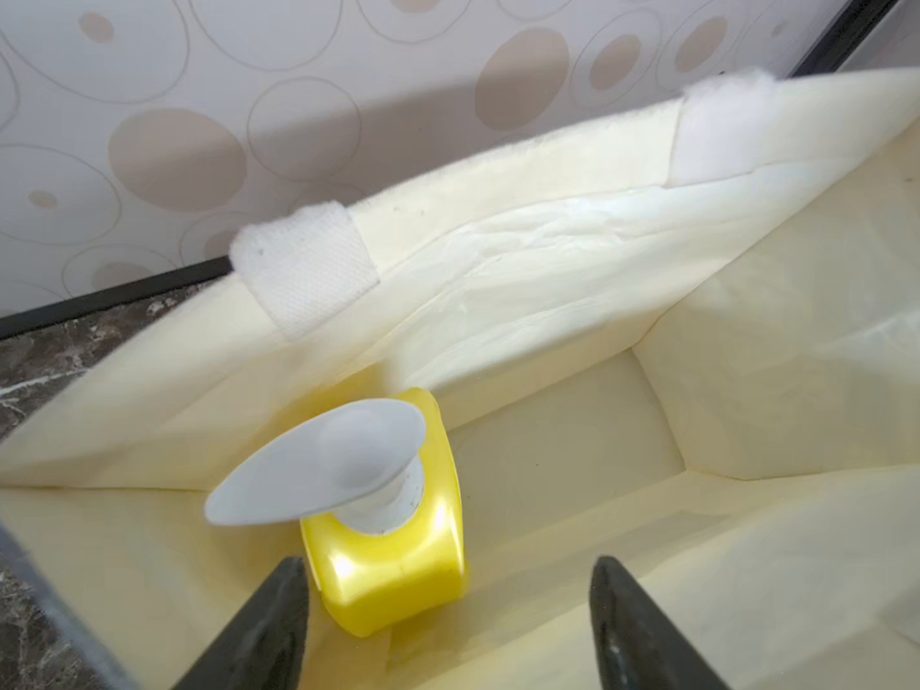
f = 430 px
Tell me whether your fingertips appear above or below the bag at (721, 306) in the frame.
below
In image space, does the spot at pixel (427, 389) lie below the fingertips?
no
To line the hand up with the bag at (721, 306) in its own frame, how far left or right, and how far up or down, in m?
right: 0.185 metres / down: 0.028 metres
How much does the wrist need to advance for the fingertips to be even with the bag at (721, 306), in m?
0.208 metres
